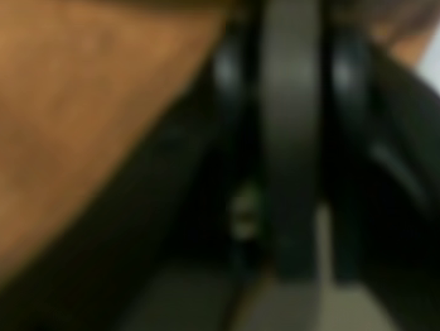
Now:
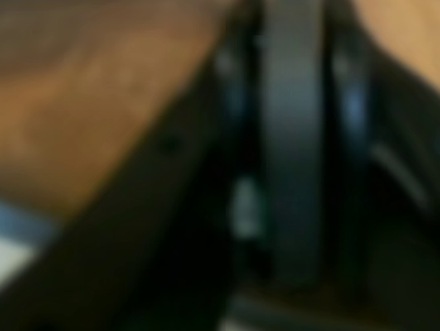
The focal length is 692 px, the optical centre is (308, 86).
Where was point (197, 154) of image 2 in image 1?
on the gripper
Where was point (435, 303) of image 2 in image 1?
on the gripper
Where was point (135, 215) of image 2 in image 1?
on the gripper
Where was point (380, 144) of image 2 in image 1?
on the gripper
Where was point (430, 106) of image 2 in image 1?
on the gripper
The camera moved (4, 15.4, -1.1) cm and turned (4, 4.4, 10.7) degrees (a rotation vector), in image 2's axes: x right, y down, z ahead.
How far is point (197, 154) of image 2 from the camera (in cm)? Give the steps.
Match in image 1: it moves with the camera, so can't triangulate
Depth: about 8.2 cm
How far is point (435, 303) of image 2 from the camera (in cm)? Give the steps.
Match in image 1: it moves with the camera, so can't triangulate
Depth: about 7.6 cm
